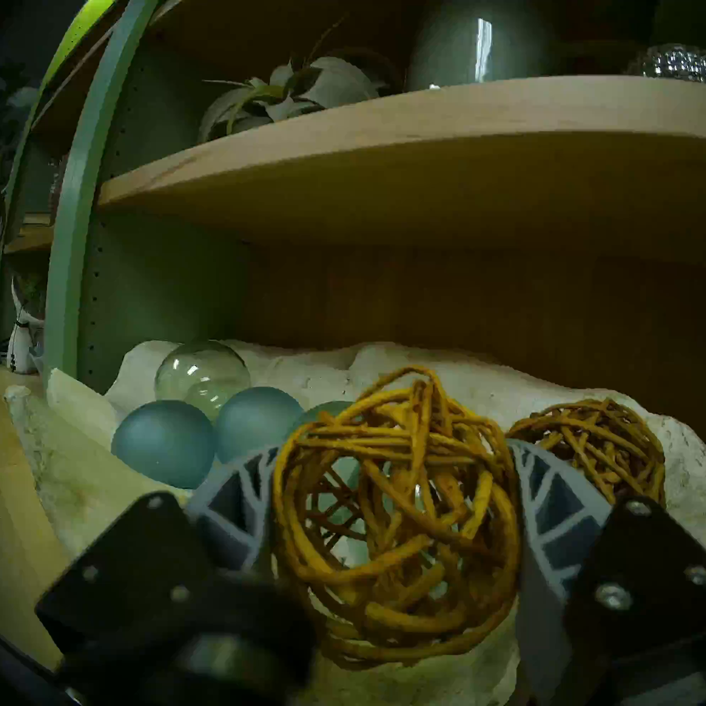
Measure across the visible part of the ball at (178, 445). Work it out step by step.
Real size ≈ 8.3 cm
Edges: (124, 418), (211, 462)
Size in pixels = √((211 − 124)² + (462 − 418)²) = 97 px
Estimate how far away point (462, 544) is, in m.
0.079
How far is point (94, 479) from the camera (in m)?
0.182
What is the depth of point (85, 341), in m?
0.389
